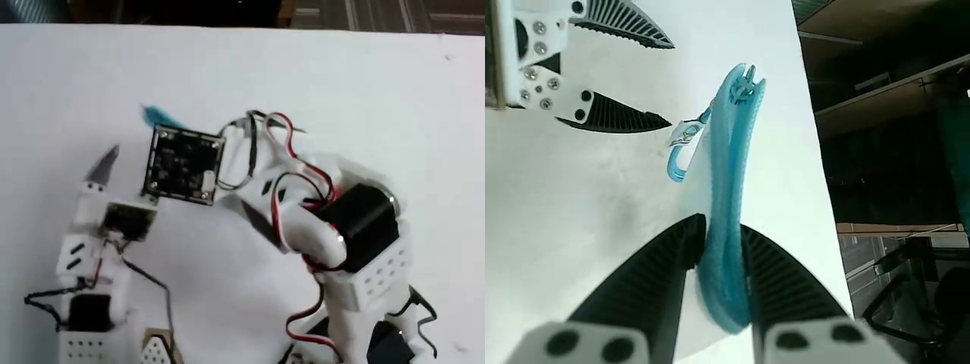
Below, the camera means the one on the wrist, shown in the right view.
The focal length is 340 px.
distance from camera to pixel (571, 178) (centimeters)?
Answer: Depth: 32.9 centimeters.
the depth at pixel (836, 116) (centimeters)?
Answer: I'd say 157.0 centimeters.
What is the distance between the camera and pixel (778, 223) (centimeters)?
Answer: Maybe 48.7 centimeters.
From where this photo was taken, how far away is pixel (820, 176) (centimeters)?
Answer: The depth is 56.3 centimeters.
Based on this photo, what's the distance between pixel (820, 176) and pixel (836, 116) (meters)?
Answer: 1.098 meters
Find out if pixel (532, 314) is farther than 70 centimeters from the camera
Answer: no
